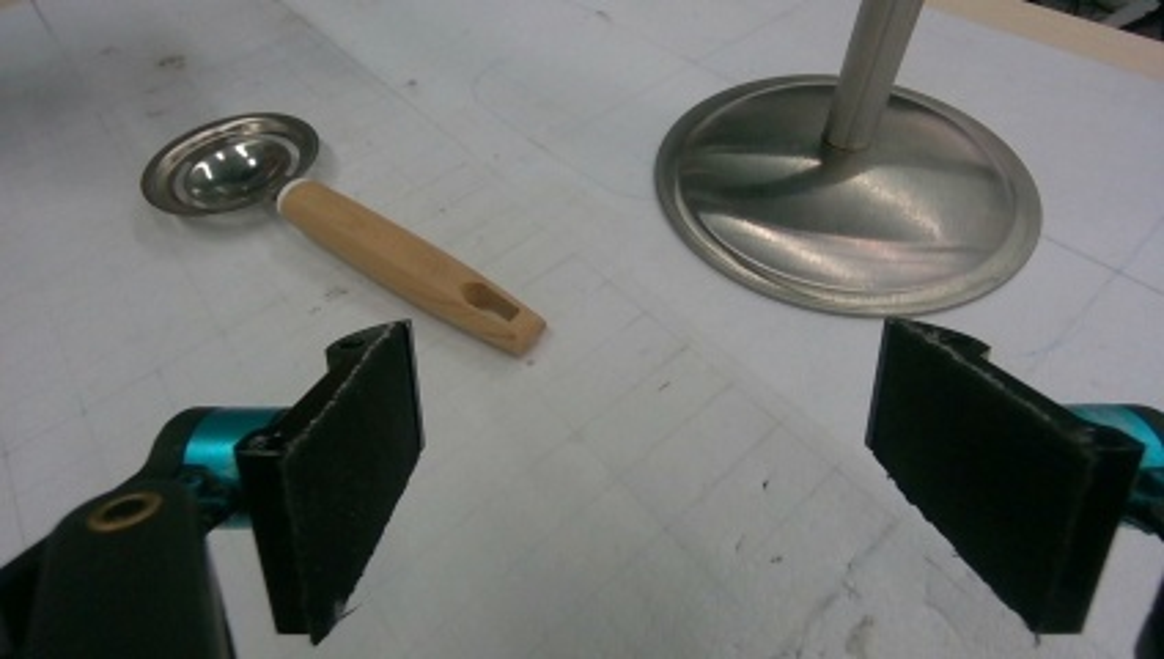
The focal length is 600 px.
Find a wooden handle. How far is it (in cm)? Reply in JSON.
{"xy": [366, 240], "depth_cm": 21.3}
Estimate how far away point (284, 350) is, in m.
0.207
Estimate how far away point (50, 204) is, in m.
0.268
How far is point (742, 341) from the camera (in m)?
0.196
